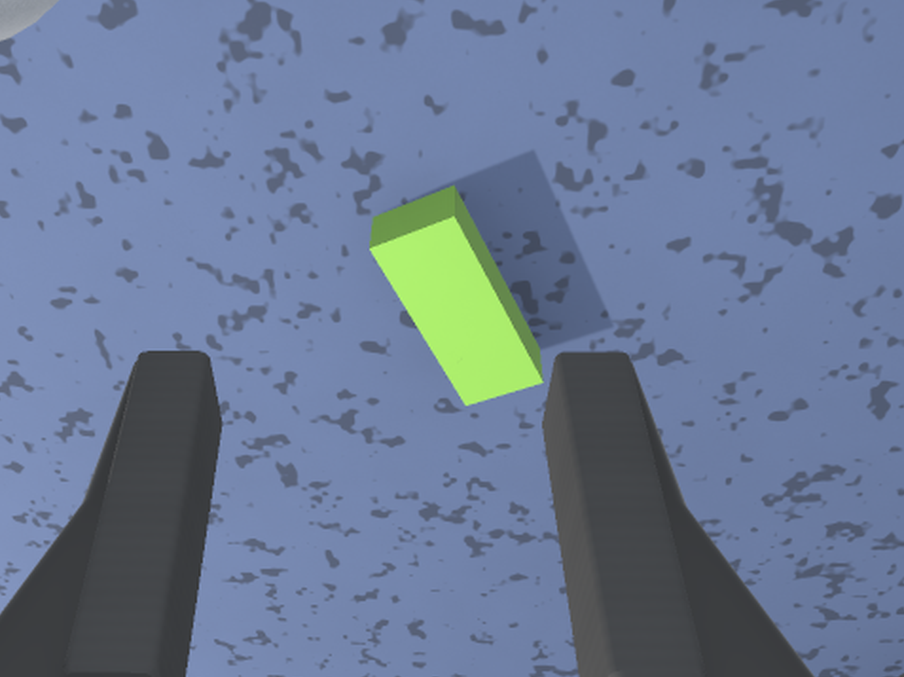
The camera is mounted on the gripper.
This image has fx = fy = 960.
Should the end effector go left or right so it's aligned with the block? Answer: right
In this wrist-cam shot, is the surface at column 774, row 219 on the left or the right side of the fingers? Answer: right
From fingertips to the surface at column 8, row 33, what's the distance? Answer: 5.5 cm
